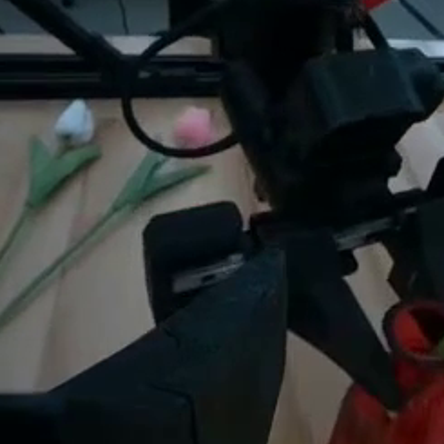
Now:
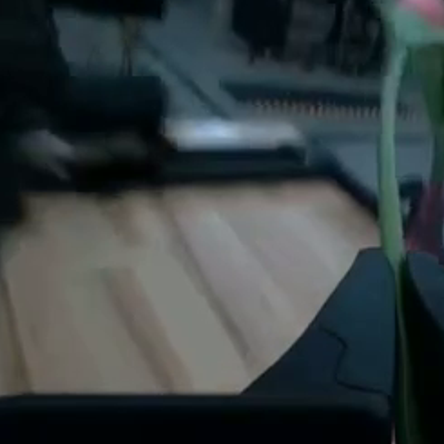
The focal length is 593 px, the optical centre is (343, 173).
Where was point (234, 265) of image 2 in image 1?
hidden
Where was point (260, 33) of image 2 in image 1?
out of view
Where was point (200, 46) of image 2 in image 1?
out of view
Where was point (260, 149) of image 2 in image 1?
out of view
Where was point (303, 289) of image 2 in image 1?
out of view
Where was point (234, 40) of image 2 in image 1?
out of view
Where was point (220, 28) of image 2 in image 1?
out of view
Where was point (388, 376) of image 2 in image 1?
on the gripper
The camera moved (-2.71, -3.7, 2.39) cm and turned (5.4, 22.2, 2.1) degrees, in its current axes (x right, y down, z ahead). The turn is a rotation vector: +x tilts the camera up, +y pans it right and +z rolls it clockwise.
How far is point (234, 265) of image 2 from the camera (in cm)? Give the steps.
Match in image 1: hidden, so can't triangulate
Depth by eye ≈ 52.8 cm
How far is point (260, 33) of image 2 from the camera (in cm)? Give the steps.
Match in image 1: out of view, so can't triangulate
Depth by eye ≈ 477.3 cm
